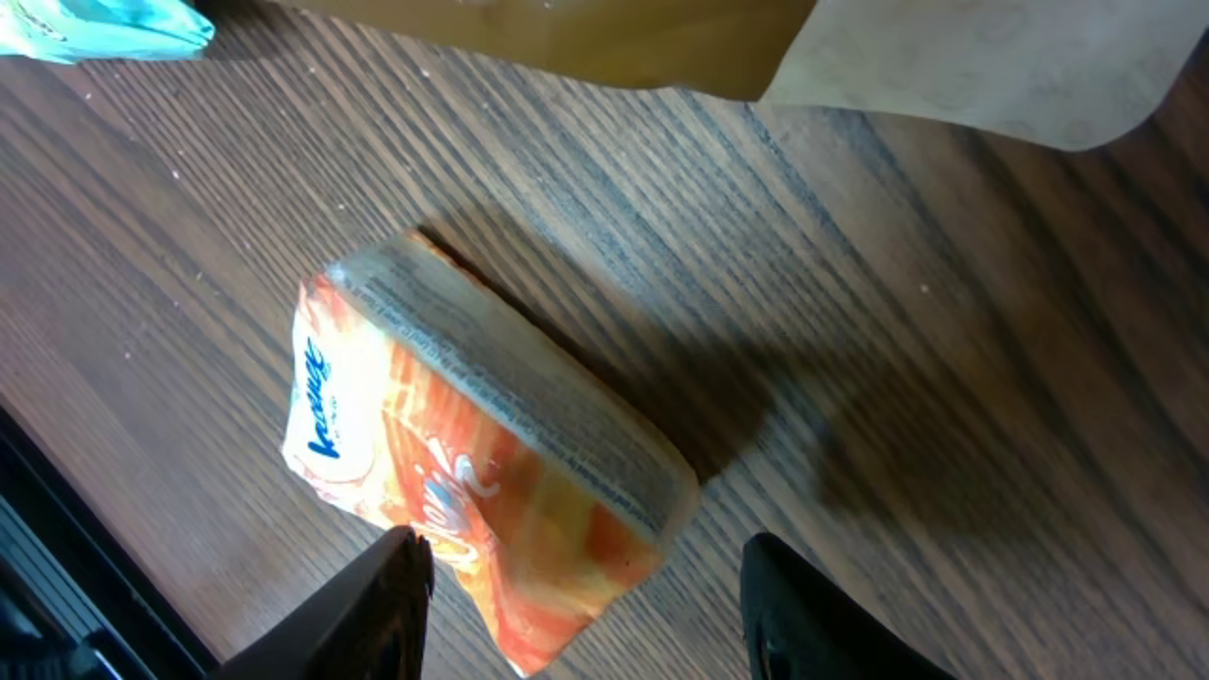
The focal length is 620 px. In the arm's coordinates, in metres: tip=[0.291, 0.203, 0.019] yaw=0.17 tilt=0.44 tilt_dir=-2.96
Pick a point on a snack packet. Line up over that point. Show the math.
Snack packet: at (459, 435)
Where the gripper would land: (598, 561)
Offset right in the picture: about -0.022 m
Offset up in the picture: about 0.019 m
Picture right, in the arm's axes = (cos(yaw), sin(yaw)) = (cos(0.17), sin(0.17)) = (0.986, 0.169)
Picture up, in the arm's axes = (-sin(yaw), cos(yaw)) = (-0.169, 0.986)
Move = offset right * picture right + offset up * picture up = -0.022 * (0.986, 0.169) + 0.019 * (-0.169, 0.986) = (-0.025, 0.015) m
Target = tip + move = (0.291, 0.203) + (-0.025, 0.015) = (0.266, 0.218) m
Length of the move = sqrt((-0.025)^2 + 0.015^2) = 0.029 m
Lined up before the move (within 0.02 m)? 0.029 >= 0.02, so no
